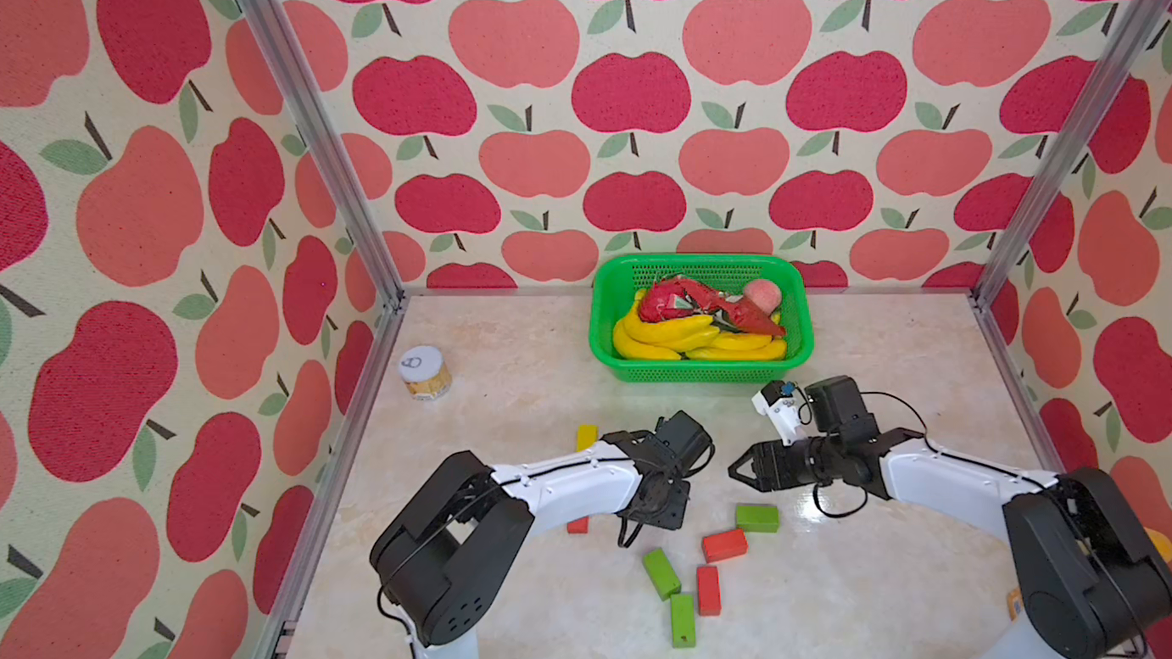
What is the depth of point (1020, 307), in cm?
116.8
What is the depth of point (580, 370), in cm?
111.4
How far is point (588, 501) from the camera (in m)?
0.596
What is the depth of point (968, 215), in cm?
114.1
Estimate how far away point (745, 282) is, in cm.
118.5
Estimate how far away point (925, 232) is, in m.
1.178
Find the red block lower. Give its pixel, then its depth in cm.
(708, 578), 86.3 cm
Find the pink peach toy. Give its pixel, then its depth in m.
(767, 293), 1.135 m
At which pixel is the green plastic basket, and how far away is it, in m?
(616, 278), 1.153 m
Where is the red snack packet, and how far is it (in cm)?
(666, 299), 110.4 cm
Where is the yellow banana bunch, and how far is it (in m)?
(700, 338), 1.049 m
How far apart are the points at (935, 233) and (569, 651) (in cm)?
96.2
